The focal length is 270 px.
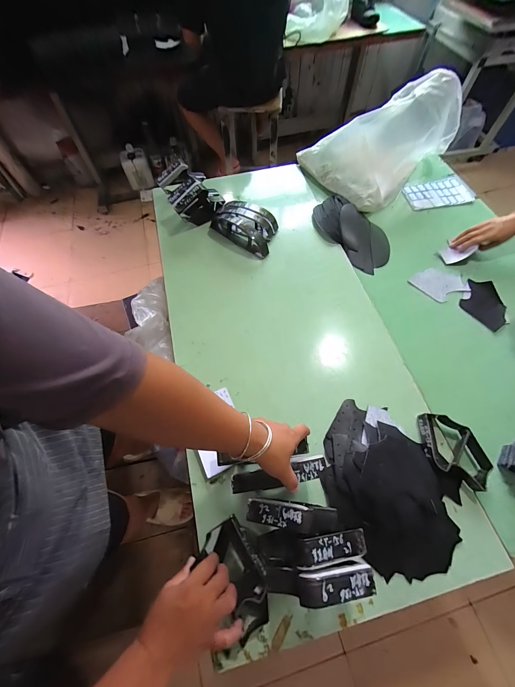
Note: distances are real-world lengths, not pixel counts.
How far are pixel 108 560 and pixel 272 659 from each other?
2.230ft

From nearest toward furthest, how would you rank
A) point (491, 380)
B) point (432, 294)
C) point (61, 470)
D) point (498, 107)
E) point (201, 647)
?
point (201, 647), point (61, 470), point (491, 380), point (432, 294), point (498, 107)

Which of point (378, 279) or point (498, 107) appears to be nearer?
point (378, 279)

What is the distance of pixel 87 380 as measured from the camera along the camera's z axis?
0.688 feet

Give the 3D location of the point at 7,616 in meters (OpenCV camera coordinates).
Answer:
(-0.309, 0.337, 0.331)

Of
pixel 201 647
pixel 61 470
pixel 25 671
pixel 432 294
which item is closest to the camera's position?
pixel 201 647

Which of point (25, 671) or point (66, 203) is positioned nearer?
point (25, 671)

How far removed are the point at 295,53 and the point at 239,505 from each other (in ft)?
6.61

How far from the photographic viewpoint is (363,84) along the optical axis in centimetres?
197.7

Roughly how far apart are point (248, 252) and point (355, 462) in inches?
23.85

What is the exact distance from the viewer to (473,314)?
26.78 inches

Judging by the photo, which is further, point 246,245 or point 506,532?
point 246,245

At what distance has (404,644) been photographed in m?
0.94

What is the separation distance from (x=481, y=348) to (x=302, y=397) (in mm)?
455

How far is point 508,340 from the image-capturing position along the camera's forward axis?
64.8 centimetres

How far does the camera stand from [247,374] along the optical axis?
630 mm

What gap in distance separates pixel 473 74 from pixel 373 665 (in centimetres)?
272.5

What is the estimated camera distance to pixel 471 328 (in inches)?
26.31

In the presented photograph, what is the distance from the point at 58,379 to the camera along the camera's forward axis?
0.19m

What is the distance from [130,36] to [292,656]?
7.755 feet

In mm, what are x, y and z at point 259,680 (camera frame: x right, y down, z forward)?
(7, 1160, 922)

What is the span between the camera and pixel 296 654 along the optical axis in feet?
3.15

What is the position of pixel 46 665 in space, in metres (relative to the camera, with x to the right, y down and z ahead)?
(-0.634, 0.964, 0.804)
